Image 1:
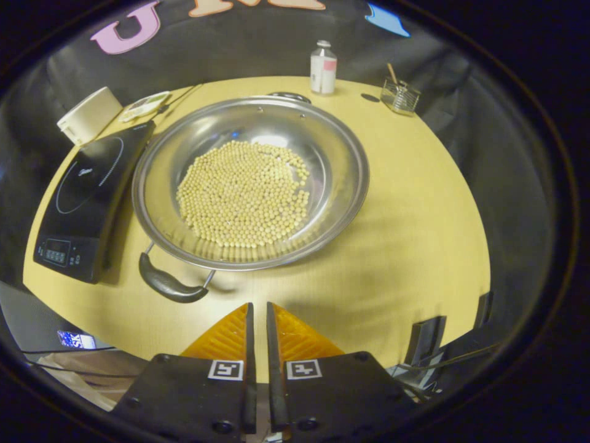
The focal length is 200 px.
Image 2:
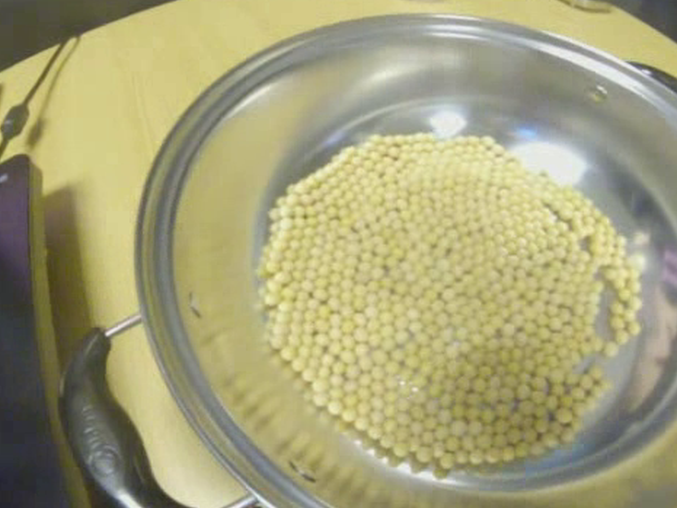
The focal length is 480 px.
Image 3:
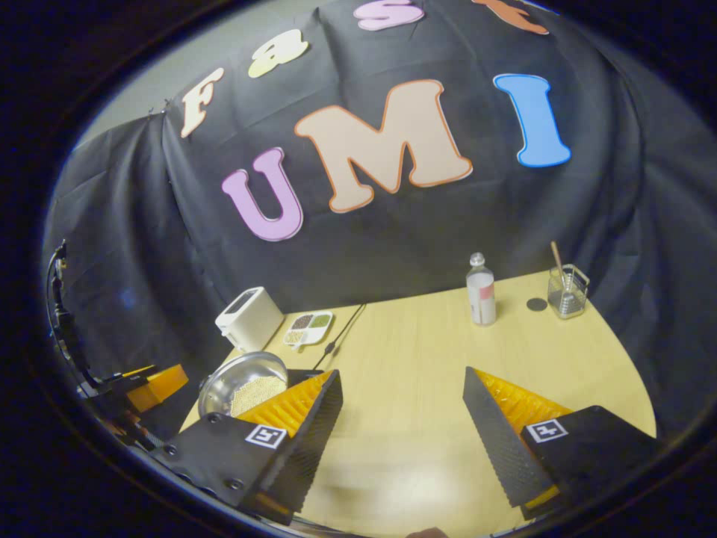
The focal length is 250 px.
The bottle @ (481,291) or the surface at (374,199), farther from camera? surface at (374,199)
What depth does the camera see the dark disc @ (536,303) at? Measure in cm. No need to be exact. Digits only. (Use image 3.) 46
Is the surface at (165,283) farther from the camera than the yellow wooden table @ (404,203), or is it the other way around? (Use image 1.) yellow wooden table @ (404,203)
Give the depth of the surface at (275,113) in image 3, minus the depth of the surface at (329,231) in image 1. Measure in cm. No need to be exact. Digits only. 31
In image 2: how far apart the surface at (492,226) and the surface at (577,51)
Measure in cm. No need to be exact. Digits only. 12
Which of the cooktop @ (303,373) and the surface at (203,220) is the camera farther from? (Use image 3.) surface at (203,220)
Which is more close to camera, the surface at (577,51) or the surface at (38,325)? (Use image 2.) surface at (38,325)
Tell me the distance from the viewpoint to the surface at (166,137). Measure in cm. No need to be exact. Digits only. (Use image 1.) 21
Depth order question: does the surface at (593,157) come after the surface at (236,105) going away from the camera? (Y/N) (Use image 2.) Y
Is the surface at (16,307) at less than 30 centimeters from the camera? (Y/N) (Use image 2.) Y
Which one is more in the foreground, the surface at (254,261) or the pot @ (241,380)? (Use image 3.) pot @ (241,380)
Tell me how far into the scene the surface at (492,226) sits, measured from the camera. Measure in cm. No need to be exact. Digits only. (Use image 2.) 23
